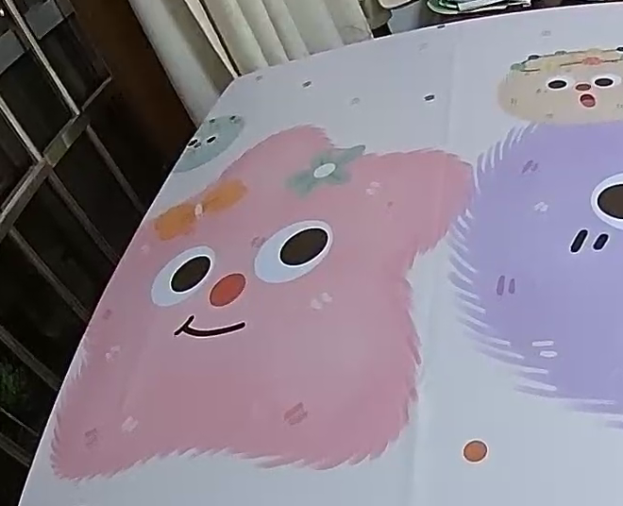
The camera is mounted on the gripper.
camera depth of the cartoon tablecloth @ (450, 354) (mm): 329
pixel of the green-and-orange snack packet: No green-and-orange snack packet visible.
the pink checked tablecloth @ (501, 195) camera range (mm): Not in this picture.
